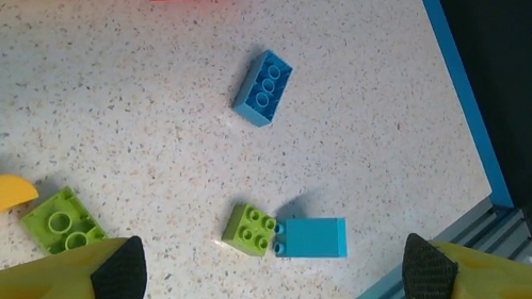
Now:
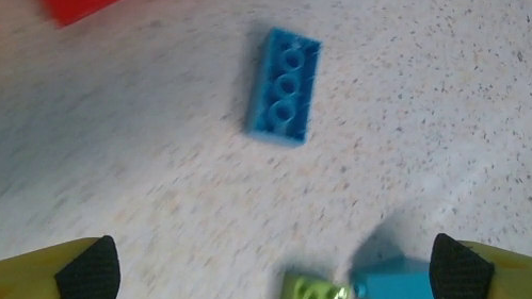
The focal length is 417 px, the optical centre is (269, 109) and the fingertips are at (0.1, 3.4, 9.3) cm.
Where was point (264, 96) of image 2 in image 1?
[252, 88]
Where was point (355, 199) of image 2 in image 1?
[287, 175]
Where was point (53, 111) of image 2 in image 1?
[122, 49]
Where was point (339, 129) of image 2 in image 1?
[287, 128]
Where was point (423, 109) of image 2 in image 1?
[337, 135]
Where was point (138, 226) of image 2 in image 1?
[154, 139]
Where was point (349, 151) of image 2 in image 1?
[289, 144]
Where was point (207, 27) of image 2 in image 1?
[225, 36]
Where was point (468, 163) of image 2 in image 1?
[356, 179]
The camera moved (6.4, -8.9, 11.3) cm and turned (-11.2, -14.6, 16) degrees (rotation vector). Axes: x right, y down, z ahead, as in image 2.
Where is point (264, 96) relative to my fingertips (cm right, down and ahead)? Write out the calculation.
Same point in image 1: (252, 88)
Lens distortion: small
Corrected for the turn = (252, 88) rotated by (11.2, 14.6, -16) degrees = (342, -6)
Shift in y = -6 - 96 = -102 px
Pixels from centre = -6 - 109 = -115 px
Depth = (focal length × move down - pixels from centre × move ahead) / shift = (417 × (-8.9) - (-115) × 11.3) / (-102) = (-3711.3 - (-1299.5)) / (-102) = -2411.8 / (-102) = 23.6 cm
Right of the camera = (x - centre x) × depth / focal length = (264 - 269) × 23.6 / 417 = -0.3 cm
Down from the camera = (y - centre y) × depth / focal length = (96 - 109) × 23.6 / 417 = -0.7 cm
From the fingertips = (right, down, depth) - fingertips = (-0.3, -0.7, 23.6) - (0.1, 3.4, 9.3) = (-0.4, -4.1, 14.3) cm
Would the fingertips close on that exact spot? no
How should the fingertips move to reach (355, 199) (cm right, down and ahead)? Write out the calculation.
Same point in image 1: (287, 175)
Lens distortion: small
Corrected for the turn = (287, 175) rotated by (11.2, 14.6, -16) degrees = (402, 72)
Shift in y = 72 - 199 = -127 px
Pixels from centre = 72 - 109 = -37 px
Depth = (focal length × move down - pixels from centre × move ahead) / shift = (417 × (-8.9) - (-37) × 11.3) / (-127) = (-3711.3 - (-418.1)) / (-127) = -3293.2 / (-127) = 25.9 cm
Right of the camera = (x - centre x) × depth / focal length = (355 - 269) × 25.9 / 417 = 5.3 cm
Down from the camera = (y - centre y) × depth / focal length = (199 - 109) × 25.9 / 417 = 5.6 cm
From the fingertips = (right, down, depth) - fingertips = (5.3, 5.6, 25.9) - (0.1, 3.4, 9.3) = (5.2, 2.2, 16.6) cm
Would the fingertips close on that exact spot? no
